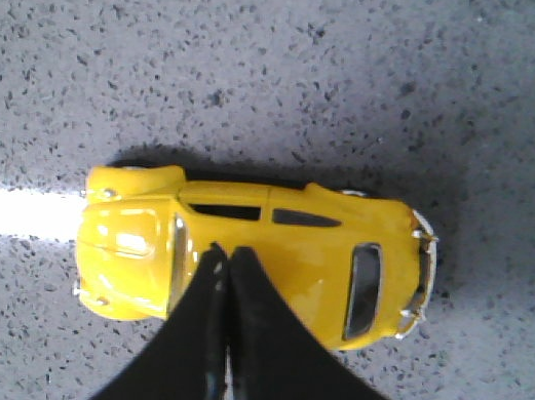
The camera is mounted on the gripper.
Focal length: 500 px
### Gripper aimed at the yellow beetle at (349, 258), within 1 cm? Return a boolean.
false

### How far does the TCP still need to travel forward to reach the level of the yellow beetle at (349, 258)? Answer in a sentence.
Depth-wise, along the approach, the yellow beetle at (349, 258) lies in front of the fingers by 1.5 cm.

